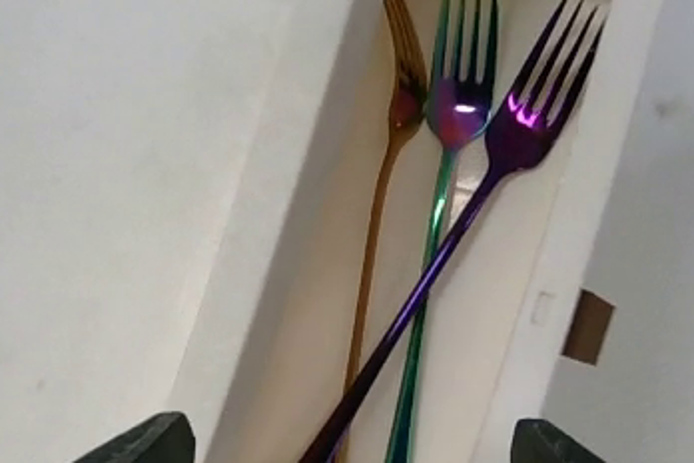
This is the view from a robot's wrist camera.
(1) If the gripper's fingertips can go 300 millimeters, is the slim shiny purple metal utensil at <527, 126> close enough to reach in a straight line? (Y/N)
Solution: Y
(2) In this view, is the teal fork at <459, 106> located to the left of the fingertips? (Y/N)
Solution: N
